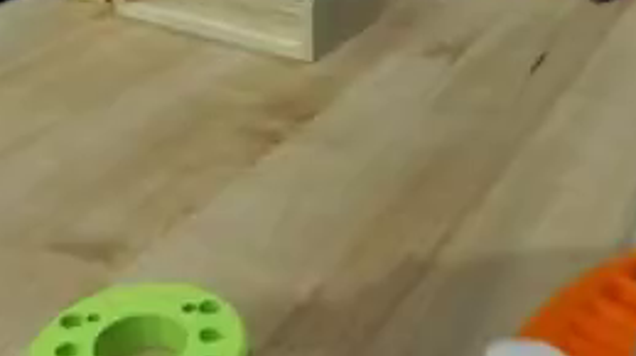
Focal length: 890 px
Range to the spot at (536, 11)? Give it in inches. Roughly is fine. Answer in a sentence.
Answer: The depth of the spot at (536, 11) is 31 in.
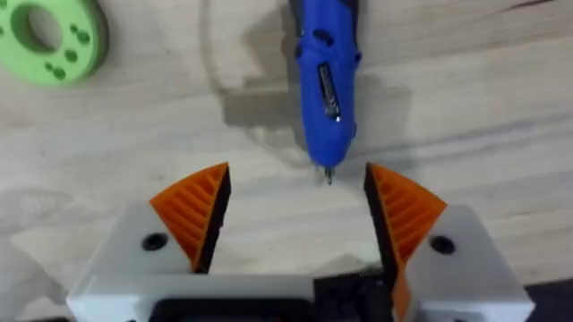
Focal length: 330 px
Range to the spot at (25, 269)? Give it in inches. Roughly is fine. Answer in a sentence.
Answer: The depth of the spot at (25, 269) is 15 in.
